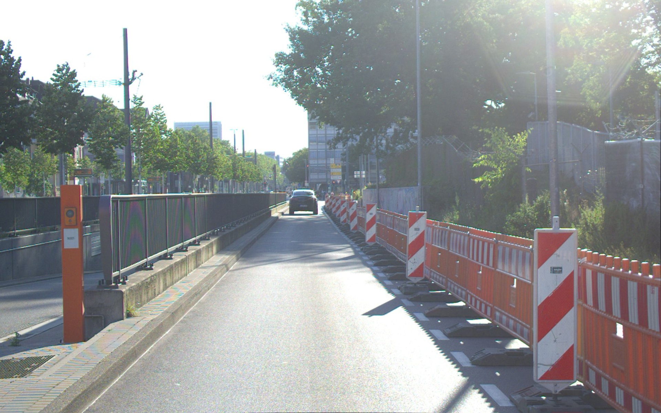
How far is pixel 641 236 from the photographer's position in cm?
2018

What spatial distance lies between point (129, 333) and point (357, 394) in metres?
3.42

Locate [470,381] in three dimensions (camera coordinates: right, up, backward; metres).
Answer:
(1.17, -1.46, -9.70)

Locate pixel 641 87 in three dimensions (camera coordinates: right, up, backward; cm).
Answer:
(1408, 513, -5301)

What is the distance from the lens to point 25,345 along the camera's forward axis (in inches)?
492

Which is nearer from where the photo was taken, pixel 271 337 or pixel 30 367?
pixel 30 367

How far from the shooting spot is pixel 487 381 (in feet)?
31.7

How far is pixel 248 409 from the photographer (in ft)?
27.4

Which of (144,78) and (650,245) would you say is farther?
(144,78)

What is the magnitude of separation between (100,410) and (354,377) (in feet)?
7.87

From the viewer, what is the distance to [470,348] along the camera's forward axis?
11.8 meters

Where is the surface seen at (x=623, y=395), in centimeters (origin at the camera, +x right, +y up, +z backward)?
(190, -123, -760)

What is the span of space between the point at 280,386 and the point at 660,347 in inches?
137

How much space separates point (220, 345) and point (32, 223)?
20.5m

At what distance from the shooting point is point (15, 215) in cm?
2957

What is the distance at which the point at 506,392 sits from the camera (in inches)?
363

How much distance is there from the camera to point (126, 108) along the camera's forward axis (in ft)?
178

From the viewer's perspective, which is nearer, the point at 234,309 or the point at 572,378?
the point at 572,378

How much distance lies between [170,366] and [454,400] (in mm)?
2738

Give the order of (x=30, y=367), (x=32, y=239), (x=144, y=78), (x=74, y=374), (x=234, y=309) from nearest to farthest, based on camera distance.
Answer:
(x=74, y=374) → (x=30, y=367) → (x=234, y=309) → (x=32, y=239) → (x=144, y=78)

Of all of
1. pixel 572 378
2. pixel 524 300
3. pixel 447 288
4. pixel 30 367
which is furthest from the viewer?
pixel 447 288

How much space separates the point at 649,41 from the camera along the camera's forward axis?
176 ft

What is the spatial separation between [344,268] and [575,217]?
516 cm
